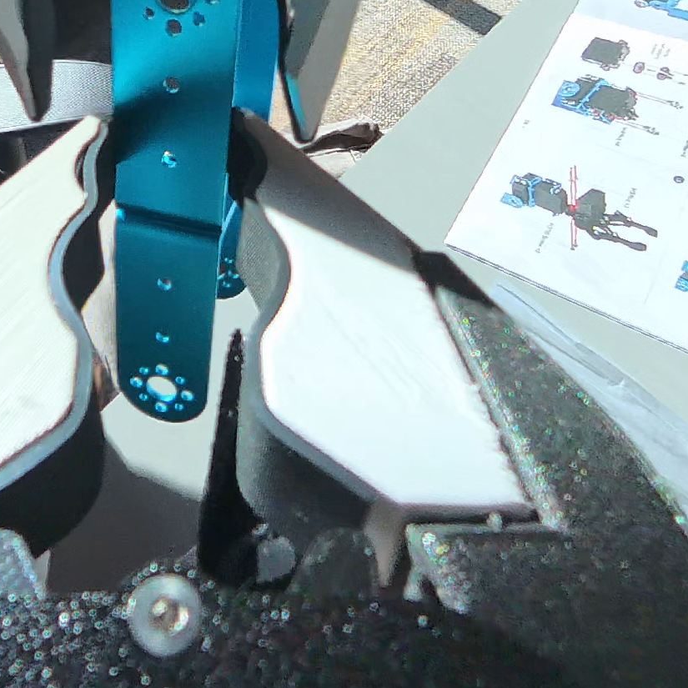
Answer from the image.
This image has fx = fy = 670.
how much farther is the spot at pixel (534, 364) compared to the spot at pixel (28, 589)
~3.0 cm.
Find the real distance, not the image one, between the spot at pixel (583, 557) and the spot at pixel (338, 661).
~2.6 cm.
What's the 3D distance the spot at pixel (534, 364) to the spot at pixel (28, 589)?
~5.9 cm.
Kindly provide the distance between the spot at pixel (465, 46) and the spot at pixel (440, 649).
~157.6 cm.
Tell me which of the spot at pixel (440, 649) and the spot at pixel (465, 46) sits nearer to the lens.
The spot at pixel (440, 649).
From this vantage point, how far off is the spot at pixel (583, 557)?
~7.2 cm.
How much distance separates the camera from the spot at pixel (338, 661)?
~5.7 cm.
